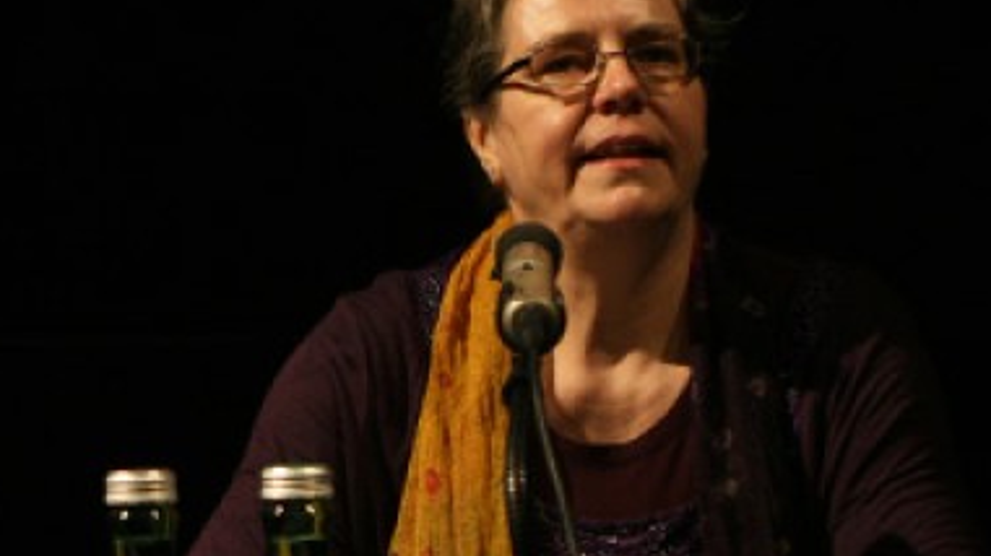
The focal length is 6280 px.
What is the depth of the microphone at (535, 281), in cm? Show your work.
Edge pixels: (526, 222), (533, 356)
Physical span across the line of sight: about 7.4 cm
Span in pixels = sqrt((533 - 526)^2 + (356 - 222)^2) = 134 px
Depth = focal length * physical span / span in pixels = 6280 * 7.4 / 134 = 346.8 cm
